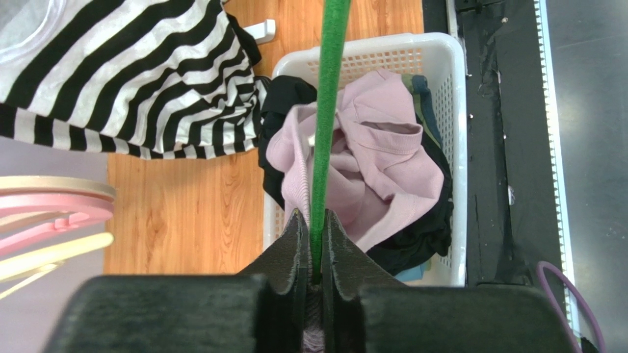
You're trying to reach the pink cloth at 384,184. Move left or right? right
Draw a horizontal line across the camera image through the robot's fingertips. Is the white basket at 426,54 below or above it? Above
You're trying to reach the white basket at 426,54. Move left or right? right
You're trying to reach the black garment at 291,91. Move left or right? left
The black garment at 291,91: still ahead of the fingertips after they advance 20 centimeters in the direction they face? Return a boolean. True
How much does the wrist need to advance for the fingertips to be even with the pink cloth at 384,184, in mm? 131
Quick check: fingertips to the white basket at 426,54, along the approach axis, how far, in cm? 32.2
